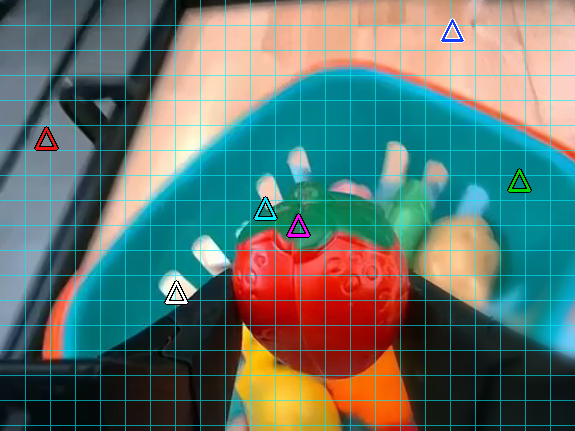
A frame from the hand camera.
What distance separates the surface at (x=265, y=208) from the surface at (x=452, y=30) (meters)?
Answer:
roughly 0.258 m
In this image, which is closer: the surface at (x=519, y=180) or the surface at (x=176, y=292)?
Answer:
the surface at (x=519, y=180)
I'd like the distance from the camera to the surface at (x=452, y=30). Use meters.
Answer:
roughly 0.355 m
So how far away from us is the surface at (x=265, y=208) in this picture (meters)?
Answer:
roughly 0.244 m
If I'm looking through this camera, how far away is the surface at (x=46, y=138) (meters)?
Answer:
roughly 1.670 m
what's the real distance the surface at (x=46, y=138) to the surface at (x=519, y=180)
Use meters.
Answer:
roughly 1.912 m
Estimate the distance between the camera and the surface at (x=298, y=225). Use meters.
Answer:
roughly 0.083 m
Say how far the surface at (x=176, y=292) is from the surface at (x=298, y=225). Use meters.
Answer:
roughly 0.156 m
